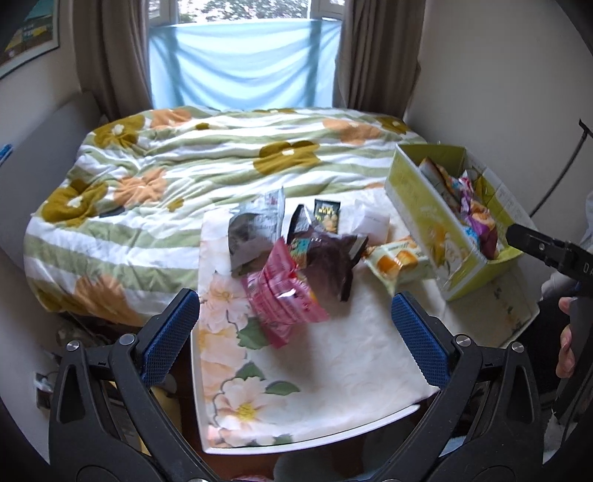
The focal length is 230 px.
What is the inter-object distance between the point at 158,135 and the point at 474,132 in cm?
154.8

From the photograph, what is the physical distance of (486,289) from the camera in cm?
33.3

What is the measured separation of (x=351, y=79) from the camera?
46.30 inches

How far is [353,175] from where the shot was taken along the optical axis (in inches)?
32.15

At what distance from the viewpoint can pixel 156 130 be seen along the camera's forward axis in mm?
890

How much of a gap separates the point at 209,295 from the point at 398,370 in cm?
30.0

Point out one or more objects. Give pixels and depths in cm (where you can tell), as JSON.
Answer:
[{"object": "dark brown bag", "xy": [330, 263], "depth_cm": 31.1}, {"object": "green cardboard box", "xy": [423, 208], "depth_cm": 36.1}, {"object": "pink bag", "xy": [281, 296], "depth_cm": 25.0}, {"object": "small black packet", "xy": [326, 218]}, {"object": "orange-and-white bag", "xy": [399, 261], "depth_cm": 30.7}, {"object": "green flowered quilt", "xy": [178, 175], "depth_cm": 77.9}]

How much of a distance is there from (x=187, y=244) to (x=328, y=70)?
1390mm

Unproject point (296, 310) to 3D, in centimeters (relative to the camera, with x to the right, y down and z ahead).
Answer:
(0.0, 9.1, 24.3)

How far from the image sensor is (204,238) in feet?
1.26

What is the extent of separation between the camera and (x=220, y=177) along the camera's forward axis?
76.6 centimetres

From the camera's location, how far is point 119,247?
55.5cm

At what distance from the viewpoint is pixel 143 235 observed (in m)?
0.60

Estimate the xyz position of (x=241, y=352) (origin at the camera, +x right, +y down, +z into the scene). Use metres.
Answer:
(-0.074, 0.167, 0.269)

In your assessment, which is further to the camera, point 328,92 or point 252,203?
point 328,92

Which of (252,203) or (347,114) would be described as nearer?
(252,203)

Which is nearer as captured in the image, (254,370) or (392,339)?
(254,370)

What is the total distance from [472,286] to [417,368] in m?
0.16
